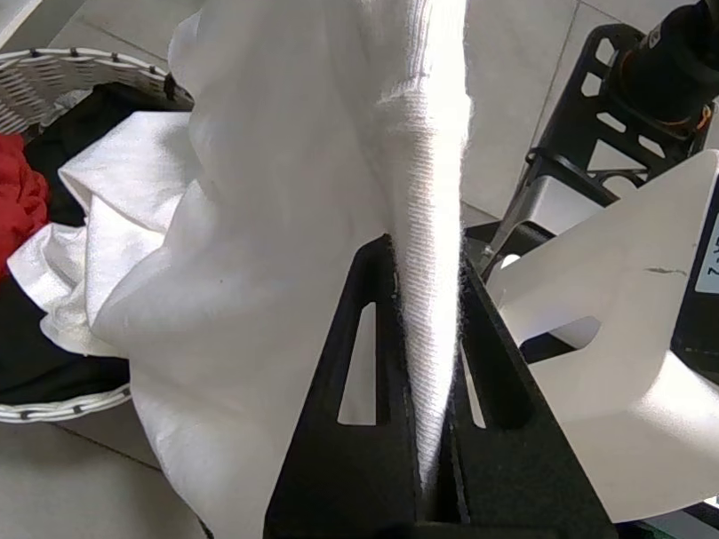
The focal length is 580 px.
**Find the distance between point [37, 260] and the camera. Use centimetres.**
51.6cm.

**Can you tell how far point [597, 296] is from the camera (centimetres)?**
33.9cm.

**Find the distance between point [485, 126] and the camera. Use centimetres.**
110.5cm.

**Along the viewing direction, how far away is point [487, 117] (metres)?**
1.110m.

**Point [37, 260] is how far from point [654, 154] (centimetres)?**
58.7cm.

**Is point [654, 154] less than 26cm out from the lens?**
No.

